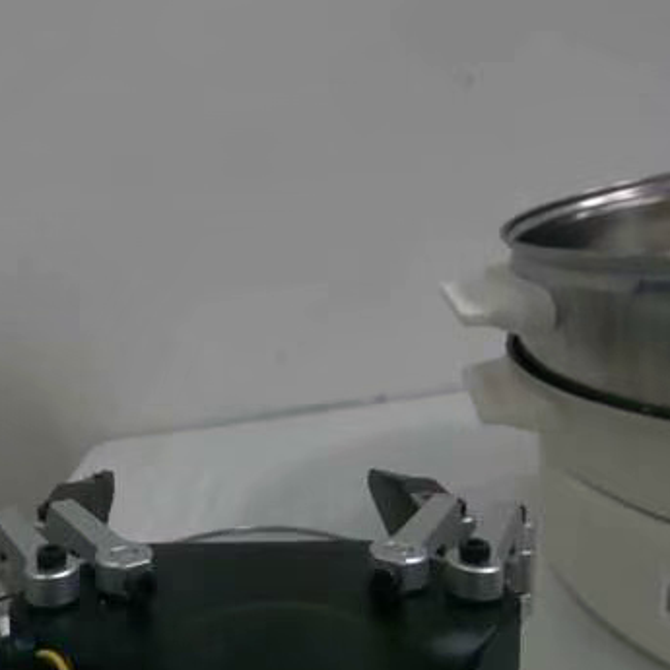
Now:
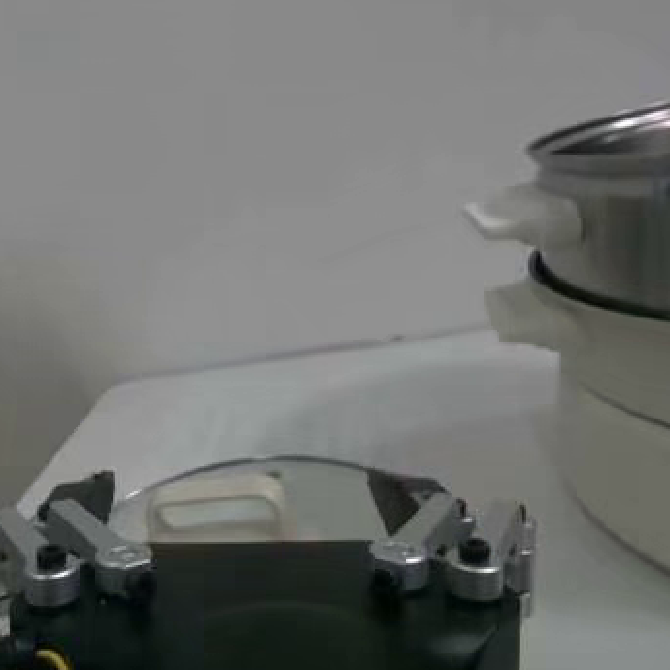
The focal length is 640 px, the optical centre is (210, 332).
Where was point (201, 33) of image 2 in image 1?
[184, 102]
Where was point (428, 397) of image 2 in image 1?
[411, 461]
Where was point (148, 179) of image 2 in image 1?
[132, 241]
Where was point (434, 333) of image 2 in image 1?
[416, 392]
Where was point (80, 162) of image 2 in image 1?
[65, 223]
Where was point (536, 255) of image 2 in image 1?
[513, 337]
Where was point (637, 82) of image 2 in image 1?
[605, 152]
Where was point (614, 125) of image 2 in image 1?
[583, 203]
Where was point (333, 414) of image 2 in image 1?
[317, 479]
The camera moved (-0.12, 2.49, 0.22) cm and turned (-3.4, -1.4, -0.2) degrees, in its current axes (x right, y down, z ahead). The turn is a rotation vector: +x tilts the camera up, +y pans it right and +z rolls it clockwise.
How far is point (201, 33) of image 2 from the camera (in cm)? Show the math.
In image 1: (184, 102)
Lens distortion: small
Without the rotation = (184, 102) rotated by (3.4, 1.4, 0.2) degrees = (200, 58)
Disparity in y = 58 - 33 = 25 px
Pixels from centre = 58 - 332 = -274 px
Depth = (focal length * move down - pixels from centre * move ahead) / disparity = (640 * 2.49 - (-274) * 0.22) / 25 = (1593.6 - (-60.28)) / 25 = 1653.88 / 25 = 66.2 cm
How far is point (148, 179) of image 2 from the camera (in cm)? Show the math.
In image 1: (132, 241)
Lens distortion: small
Without the rotation = (132, 241) rotated by (3.4, 1.4, 0.2) degrees = (147, 202)
Disparity in y = 202 - 179 = 23 px
Pixels from centre = 202 - 332 = -130 px
Depth = (focal length * move down - pixels from centre * move ahead) / disparity = (640 * 2.49 - (-130) * 0.22) / 23 = (1593.6 - (-28.6)) / 23 = 1622.2 / 23 = 70.5 cm
